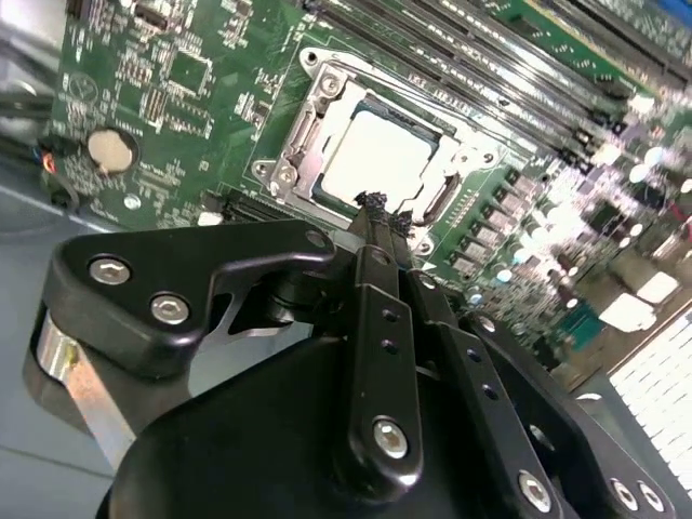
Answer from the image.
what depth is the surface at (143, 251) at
The z-distance from the camera to the surface at (143, 251) is 0.079 metres.

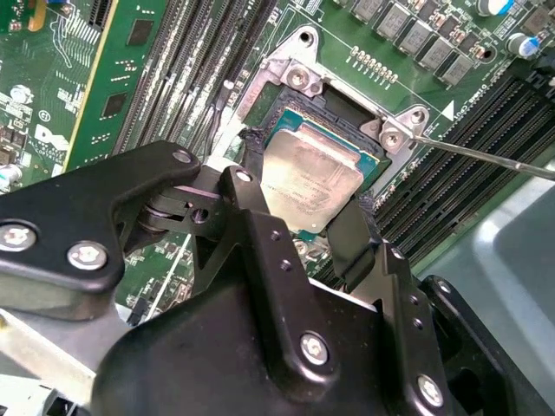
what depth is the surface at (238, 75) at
The z-distance from the camera to the surface at (238, 75) is 0.137 metres.

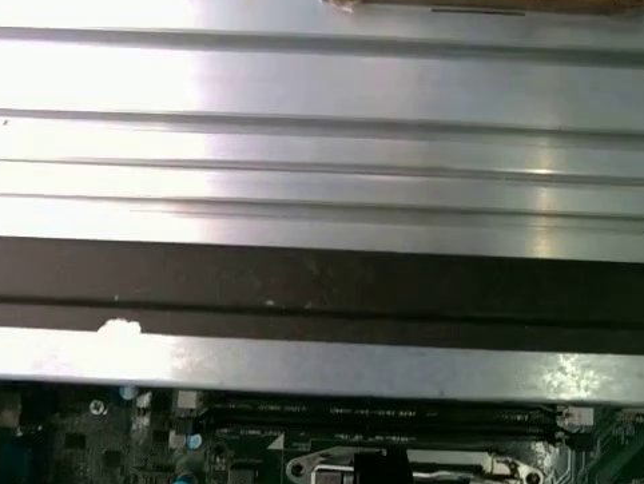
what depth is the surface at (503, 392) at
The z-distance from the camera to the surface at (503, 392) is 0.065 metres.

